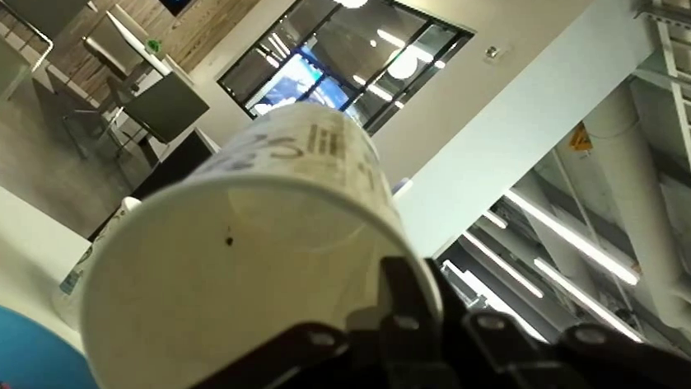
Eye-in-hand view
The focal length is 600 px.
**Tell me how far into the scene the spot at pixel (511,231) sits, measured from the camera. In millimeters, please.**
6059

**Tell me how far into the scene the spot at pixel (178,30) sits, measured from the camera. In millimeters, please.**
5383

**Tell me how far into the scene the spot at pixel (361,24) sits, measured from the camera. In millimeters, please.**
5182

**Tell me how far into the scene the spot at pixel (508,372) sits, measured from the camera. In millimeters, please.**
104

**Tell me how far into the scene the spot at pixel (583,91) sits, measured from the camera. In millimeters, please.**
3566

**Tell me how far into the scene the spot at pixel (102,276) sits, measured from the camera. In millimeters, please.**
151

